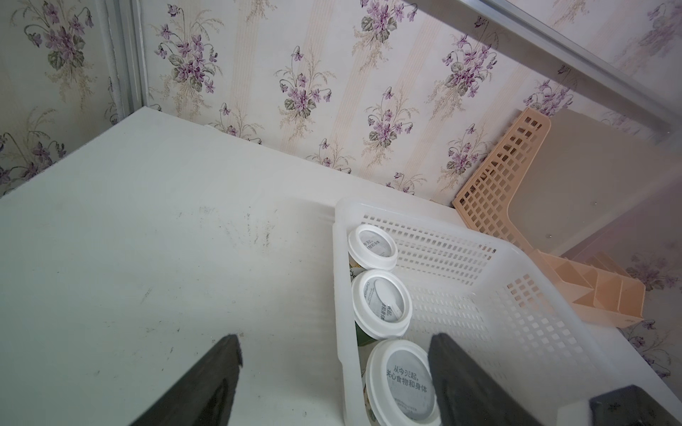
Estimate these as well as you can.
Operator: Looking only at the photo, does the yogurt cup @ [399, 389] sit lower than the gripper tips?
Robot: yes
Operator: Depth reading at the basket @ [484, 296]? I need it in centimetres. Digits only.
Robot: 42.0
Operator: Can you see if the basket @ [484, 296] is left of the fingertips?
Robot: no
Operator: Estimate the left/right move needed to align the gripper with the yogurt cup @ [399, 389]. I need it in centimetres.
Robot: right by 5.5
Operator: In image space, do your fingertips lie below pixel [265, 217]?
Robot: yes
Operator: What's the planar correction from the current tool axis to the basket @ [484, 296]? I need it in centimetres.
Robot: right by 26.0 and down by 22.9
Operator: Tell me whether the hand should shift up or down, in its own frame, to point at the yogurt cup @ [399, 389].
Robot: down
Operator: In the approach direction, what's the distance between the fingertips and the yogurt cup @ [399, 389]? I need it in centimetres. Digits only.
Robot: 5.8
